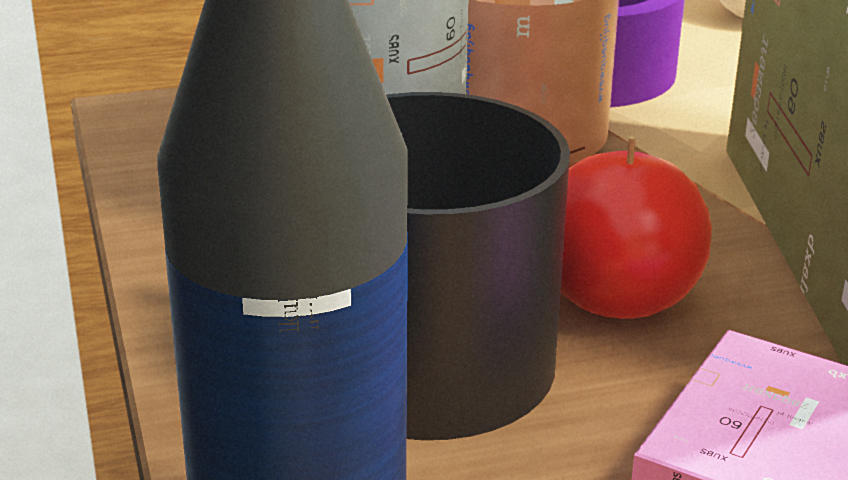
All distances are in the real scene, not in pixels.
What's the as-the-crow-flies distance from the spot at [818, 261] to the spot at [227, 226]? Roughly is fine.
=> 28 centimeters
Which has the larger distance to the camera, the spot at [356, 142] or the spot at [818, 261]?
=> the spot at [818, 261]
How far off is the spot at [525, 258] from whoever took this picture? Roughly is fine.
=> 44 centimeters
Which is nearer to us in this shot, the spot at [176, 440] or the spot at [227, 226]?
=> the spot at [227, 226]
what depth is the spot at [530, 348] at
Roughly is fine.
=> 46 centimeters
